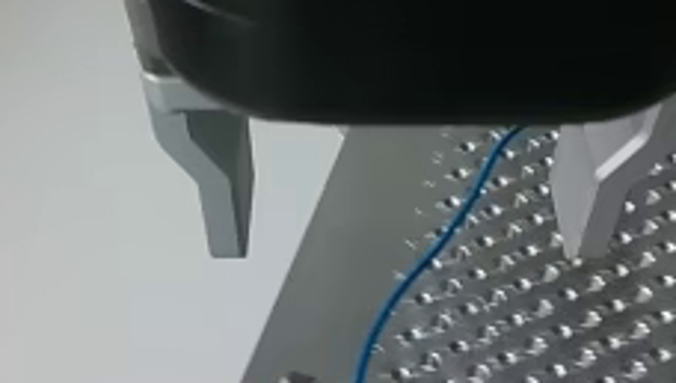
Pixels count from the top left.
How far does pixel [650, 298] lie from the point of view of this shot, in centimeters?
39.5 centimeters.
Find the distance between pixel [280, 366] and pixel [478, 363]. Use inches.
3.2 inches.
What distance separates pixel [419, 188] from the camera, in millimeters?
441 millimeters.
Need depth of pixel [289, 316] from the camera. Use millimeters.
391 millimeters.
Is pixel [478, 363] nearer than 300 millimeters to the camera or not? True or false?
False.
